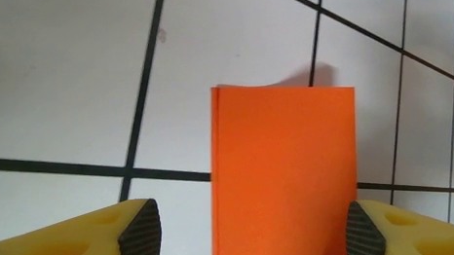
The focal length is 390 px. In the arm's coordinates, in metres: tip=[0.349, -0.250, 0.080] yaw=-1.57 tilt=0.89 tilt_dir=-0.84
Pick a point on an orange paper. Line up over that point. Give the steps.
Orange paper: pixel (283, 140)
Where the gripper would land: (125, 177)
Gap right in the picture ≈ 0.086 m
Gap up in the picture ≈ 0.010 m
Picture right, in the arm's axes = (cos(yaw), sin(yaw)) = (cos(-1.57), sin(-1.57)) = (0.001, -1.000)
Picture up, in the arm's axes = (-sin(yaw), cos(yaw)) = (1.000, 0.001)
Move = gap right × picture right + gap up × picture up = 0.086 × (0.001, -1.000) + 0.010 × (1.000, 0.001) = (0.010, -0.086) m
New position = tip + move = (0.349, -0.250) + (0.010, -0.086) = (0.359, -0.336) m
Distance to move = √(0.010² + (-0.086)²) = 0.087 m
Lined up already (within 0.02 m)? 0.087 ≥ 0.02, so no
